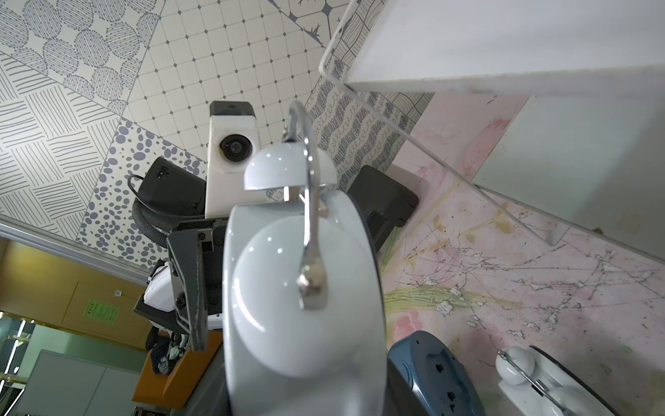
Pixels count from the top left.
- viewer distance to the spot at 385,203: 23 inches.
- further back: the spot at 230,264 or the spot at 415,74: The spot at 415,74.
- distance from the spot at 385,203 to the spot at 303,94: 12 inches.
